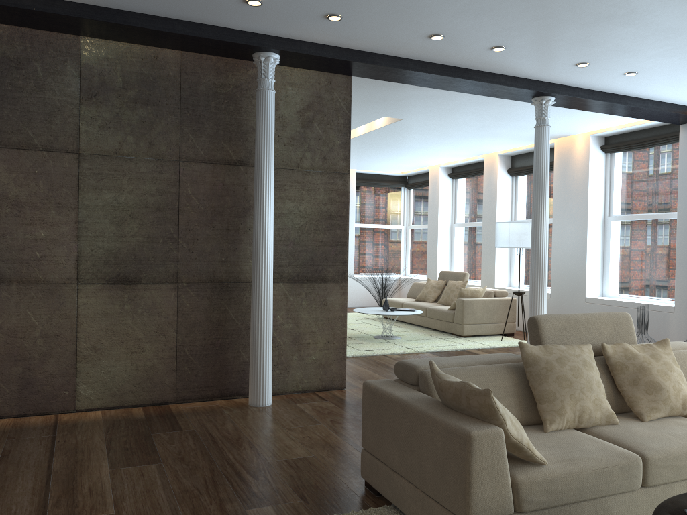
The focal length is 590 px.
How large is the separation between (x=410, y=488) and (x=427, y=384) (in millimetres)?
517

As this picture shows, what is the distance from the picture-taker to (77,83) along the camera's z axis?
4.56m

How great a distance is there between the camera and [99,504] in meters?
3.00

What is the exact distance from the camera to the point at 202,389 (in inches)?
197

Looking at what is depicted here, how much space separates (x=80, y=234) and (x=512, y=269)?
775 centimetres

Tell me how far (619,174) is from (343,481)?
6.91 metres

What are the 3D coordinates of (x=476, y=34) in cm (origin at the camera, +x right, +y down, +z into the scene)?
(103, -173, 462)

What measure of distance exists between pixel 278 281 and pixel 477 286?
640 cm

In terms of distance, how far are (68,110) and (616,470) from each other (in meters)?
4.35

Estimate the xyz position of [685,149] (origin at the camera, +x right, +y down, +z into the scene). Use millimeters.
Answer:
(4123, -1304, 7163)

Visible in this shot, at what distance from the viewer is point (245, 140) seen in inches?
201

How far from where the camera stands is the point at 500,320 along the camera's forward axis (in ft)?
29.8

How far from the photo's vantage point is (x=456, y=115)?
7396 millimetres

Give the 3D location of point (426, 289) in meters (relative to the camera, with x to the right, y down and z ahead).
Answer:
(1.46, 0.56, 10.48)

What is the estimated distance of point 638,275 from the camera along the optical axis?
26.7ft

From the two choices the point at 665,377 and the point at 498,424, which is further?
the point at 665,377

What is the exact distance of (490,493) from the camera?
2437 mm

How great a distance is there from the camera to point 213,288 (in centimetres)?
502

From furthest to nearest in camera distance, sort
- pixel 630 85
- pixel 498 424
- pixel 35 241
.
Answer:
1. pixel 630 85
2. pixel 35 241
3. pixel 498 424

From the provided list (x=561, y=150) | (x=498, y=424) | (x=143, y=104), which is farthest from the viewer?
(x=561, y=150)

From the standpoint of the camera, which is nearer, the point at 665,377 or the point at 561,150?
the point at 665,377

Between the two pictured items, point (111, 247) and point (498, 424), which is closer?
point (498, 424)

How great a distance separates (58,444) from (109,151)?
2.20 metres
